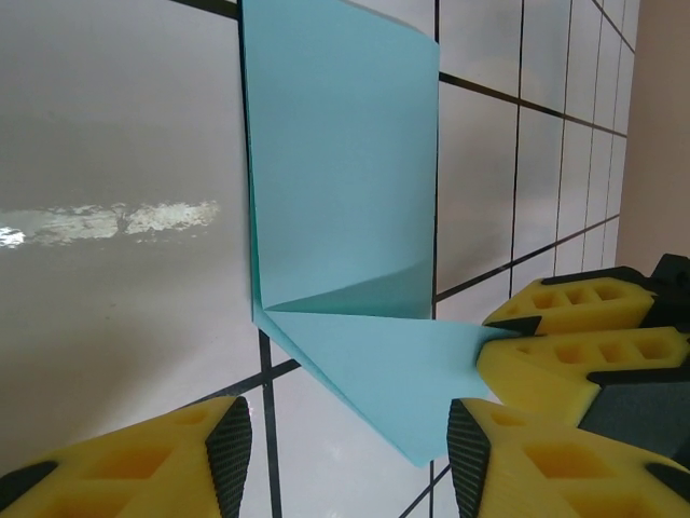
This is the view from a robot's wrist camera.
<question>Determine the axial distance between the fingertips and the slim light turquoise paper plane at pixel (x=341, y=80).</question>
<answer>~82 millimetres.</answer>
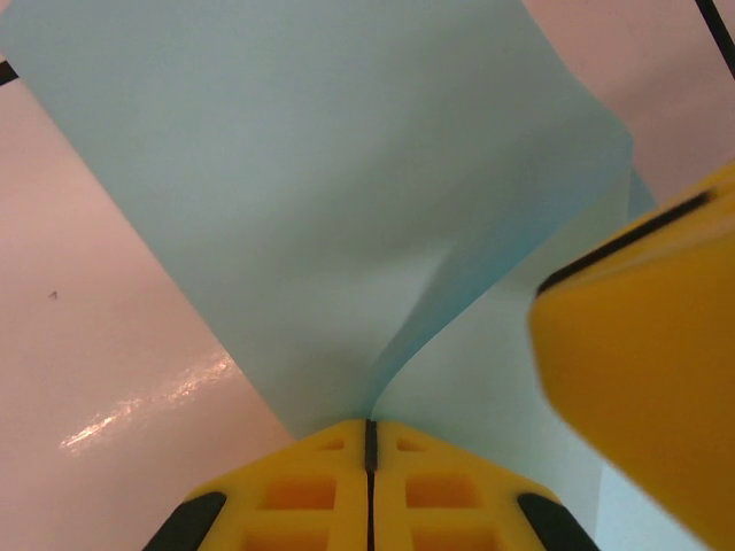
<question>Determine the axial distance between the fingertips and the thin light turquoise paper sheet at pixel (x=335, y=169).</question>
<answer>~26 millimetres.</answer>
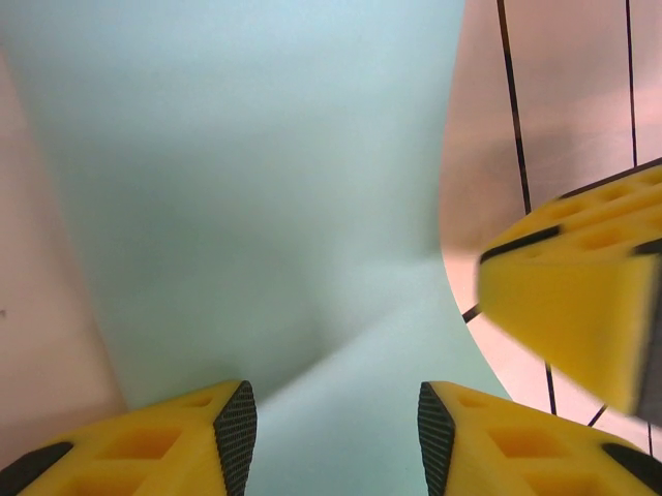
<question>Determine the axial distance between the fingertips and the thin light turquoise paper sheet at pixel (x=242, y=150).</question>
<answer>~21 millimetres.</answer>
